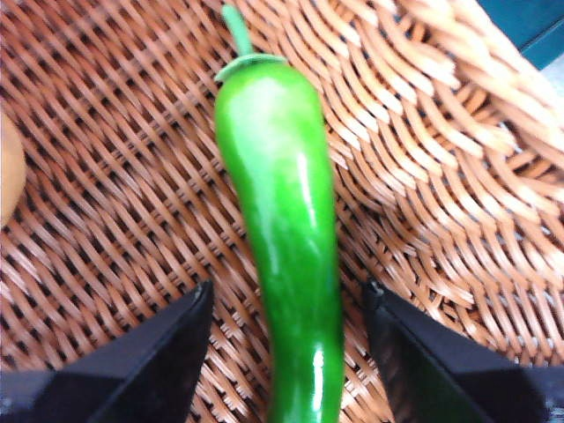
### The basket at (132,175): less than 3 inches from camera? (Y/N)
N

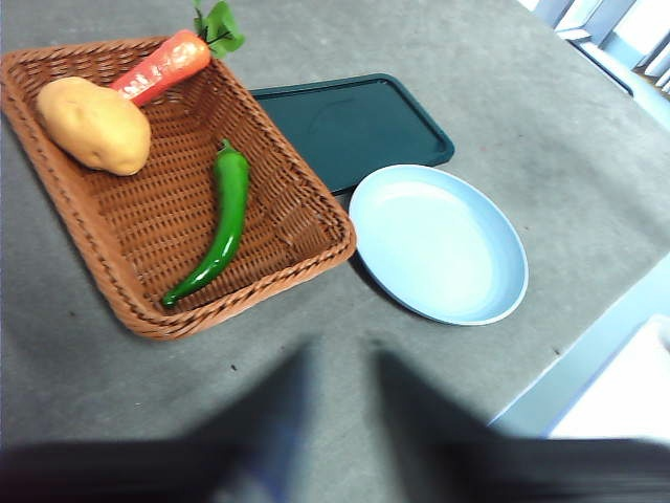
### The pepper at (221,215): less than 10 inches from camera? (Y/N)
N

